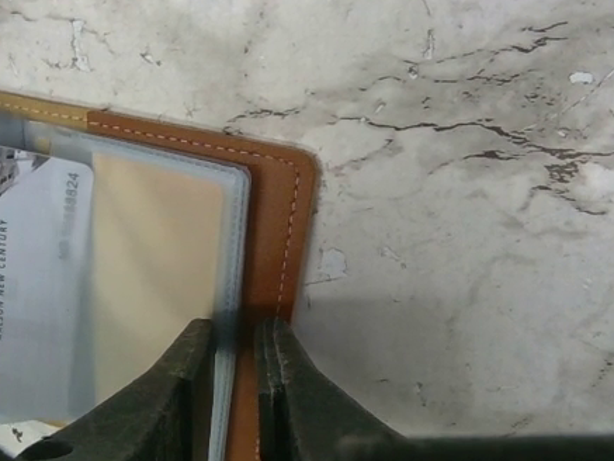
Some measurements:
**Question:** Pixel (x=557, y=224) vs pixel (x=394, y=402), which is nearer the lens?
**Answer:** pixel (x=557, y=224)

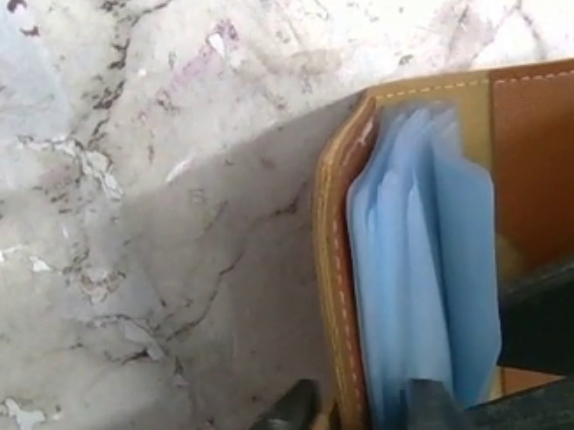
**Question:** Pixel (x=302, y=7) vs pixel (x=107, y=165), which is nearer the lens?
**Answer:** pixel (x=107, y=165)

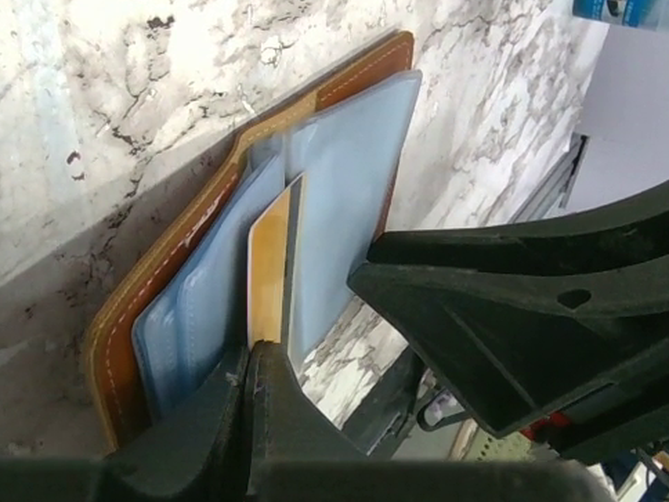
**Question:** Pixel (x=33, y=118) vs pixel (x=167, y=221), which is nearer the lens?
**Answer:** pixel (x=33, y=118)

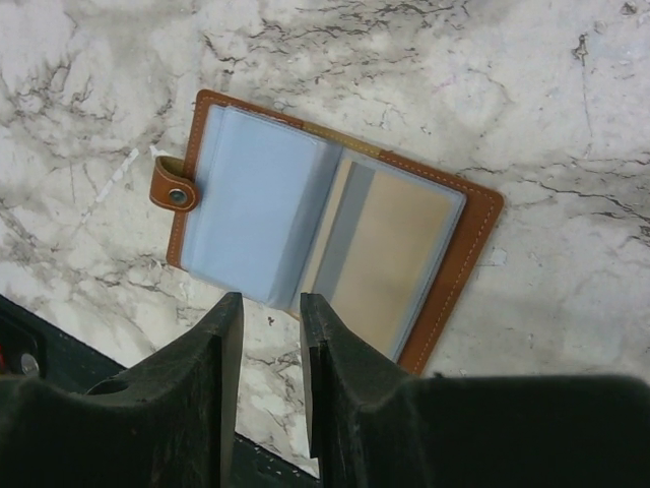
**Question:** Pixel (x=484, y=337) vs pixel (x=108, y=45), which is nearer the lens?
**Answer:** pixel (x=484, y=337)

